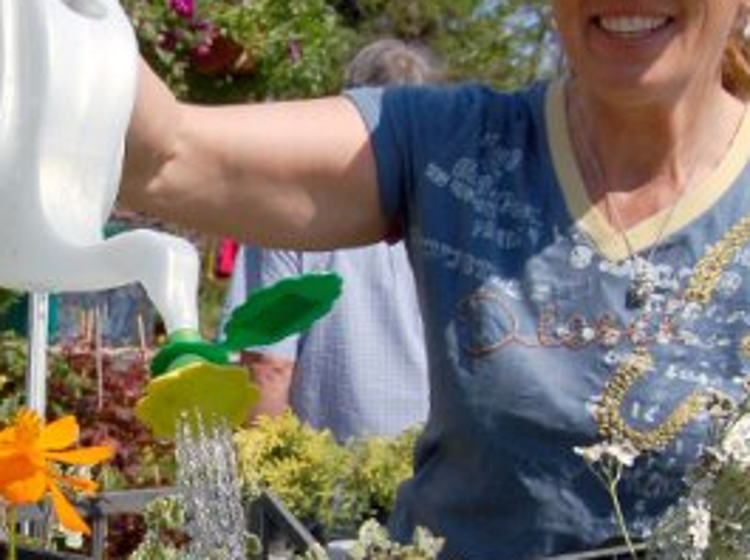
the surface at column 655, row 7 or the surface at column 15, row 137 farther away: The surface at column 655, row 7.
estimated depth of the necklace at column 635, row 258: 2.13 meters.
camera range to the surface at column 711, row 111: 2.18 meters.
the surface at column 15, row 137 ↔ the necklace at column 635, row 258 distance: 0.65 meters.
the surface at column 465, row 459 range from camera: 2.17 meters.
